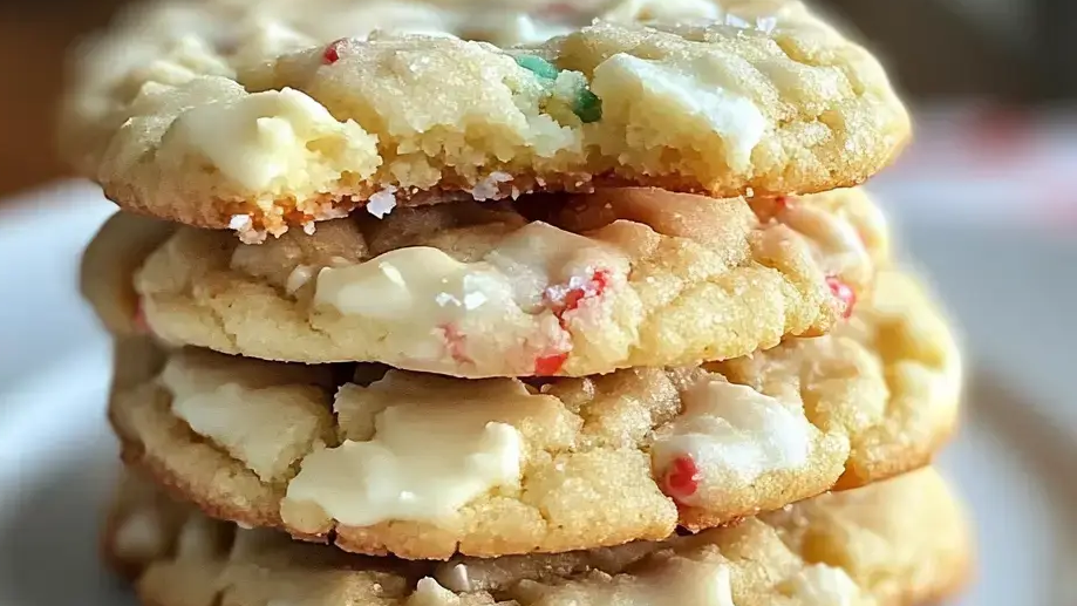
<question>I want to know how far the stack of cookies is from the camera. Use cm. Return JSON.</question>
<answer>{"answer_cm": 21}</answer>
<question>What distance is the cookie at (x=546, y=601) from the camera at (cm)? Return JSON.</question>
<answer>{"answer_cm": 23}</answer>
